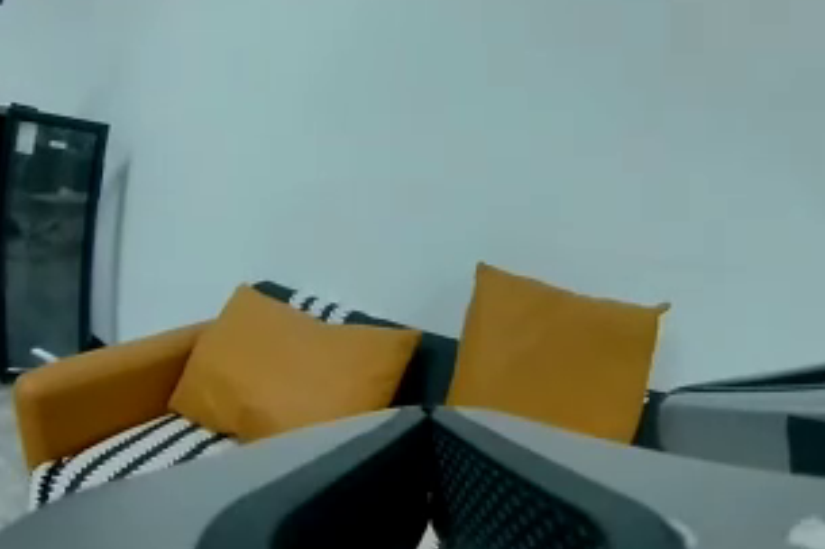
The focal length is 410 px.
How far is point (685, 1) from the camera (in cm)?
83.4
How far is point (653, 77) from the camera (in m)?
0.863
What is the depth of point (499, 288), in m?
0.852
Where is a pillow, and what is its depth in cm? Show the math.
Position in the image: (561, 358)
Edges: (462, 332), (647, 373)
Size in the image = sqrt((647 - 462)^2 + (373 - 332)^2) = 189 px
Actual size ≈ 37.7 cm
Depth = focal length * actual size / size in the image = 410 * 37.7 / 189 = 81.8 cm
